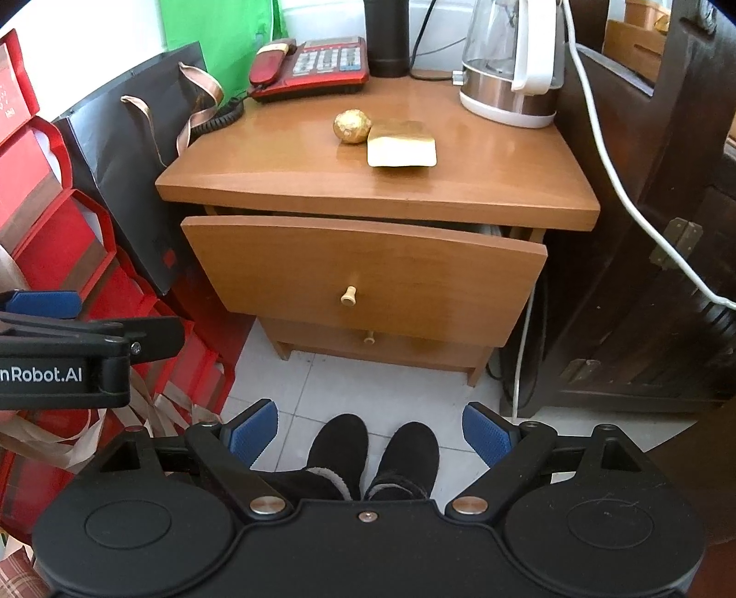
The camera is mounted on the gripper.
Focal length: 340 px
Q: What depth would a depth sensor at the camera report for the surface at column 267, row 184 (millimetres)?
A: 297 mm
Q: What's the camera depth reading for the surface at column 592, row 233 (millimetres)?
A: 292 mm
Q: Estimate the camera's range to the surface at column 479, row 316. Measure in millimetres.
A: 362 mm
Q: What's the depth of the surface at column 319, row 143 in this frame (millimetres)?
A: 329 mm
Q: How far off is the surface at column 342, row 52 from whoever took this picture (millimetres)?
A: 427 mm
Q: Please give distance of the surface at column 479, row 316 from the surface at column 650, row 283. Measure in millimetres.
A: 199 mm
